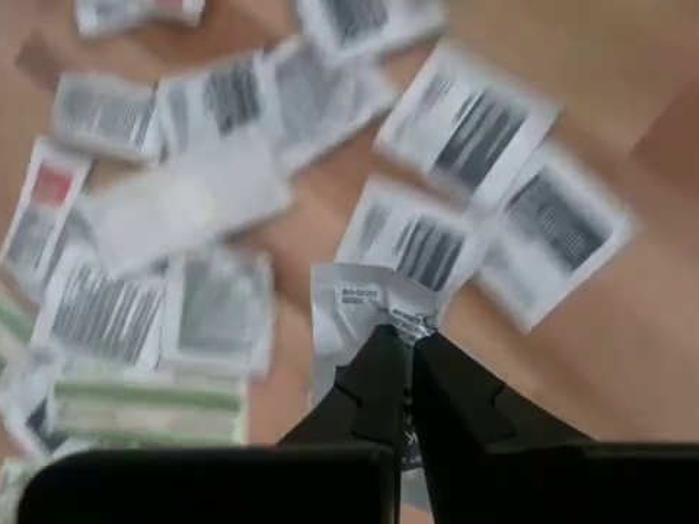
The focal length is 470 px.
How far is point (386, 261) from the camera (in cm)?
19.3
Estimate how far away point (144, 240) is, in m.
0.207
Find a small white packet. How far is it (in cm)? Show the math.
Position in the image: (105, 124)
Opposite edges: (101, 155), (118, 78)
Size in pixels = √((118 - 101)² + (155 - 78)²) = 79 px
True size ≈ 3.6 cm
Depth = focal length × true size / size in pixels = 470 × 3.6 / 79 = 21.4 cm
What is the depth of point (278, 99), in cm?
20.1
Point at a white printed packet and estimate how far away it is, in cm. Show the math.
Position in the image: (468, 124)
Opposite edges: (406, 90), (524, 162)
Size in pixels = √((524 - 406)² + (162 - 90)²) = 138 px
True size ≈ 5.6 cm
Depth = focal length × true size / size in pixels = 470 × 5.6 / 138 = 19.1 cm
